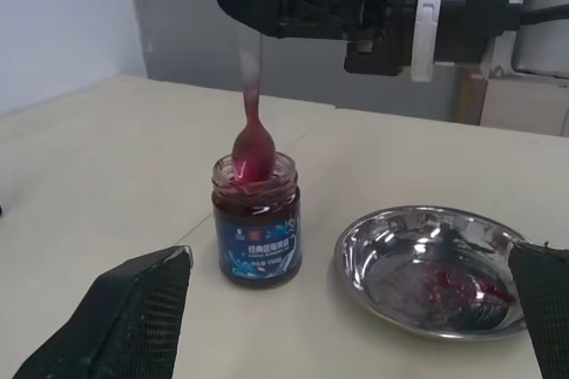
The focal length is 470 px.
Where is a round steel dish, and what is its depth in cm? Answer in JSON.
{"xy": [426, 266], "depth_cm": 33.0}
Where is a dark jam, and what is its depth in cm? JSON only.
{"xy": [257, 214], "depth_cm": 27.9}
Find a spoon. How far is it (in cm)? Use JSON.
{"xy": [255, 151], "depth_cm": 28.0}
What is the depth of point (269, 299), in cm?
30.2
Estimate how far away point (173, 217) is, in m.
0.381
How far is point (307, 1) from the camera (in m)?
0.226
